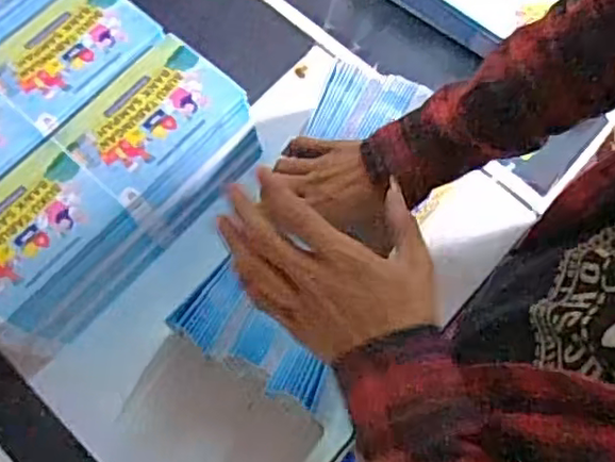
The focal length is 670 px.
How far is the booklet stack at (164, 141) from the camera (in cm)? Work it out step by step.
Edges: (100, 188), (219, 69)
True size ≈ 16.7 cm
Size in pixels = sqrt((219 - 100)^2 + (188 - 69)^2) = 168 px
Distance from the camera = focal length * true size / size in pixels = 670 * 16.7 / 168 = 66.6 cm
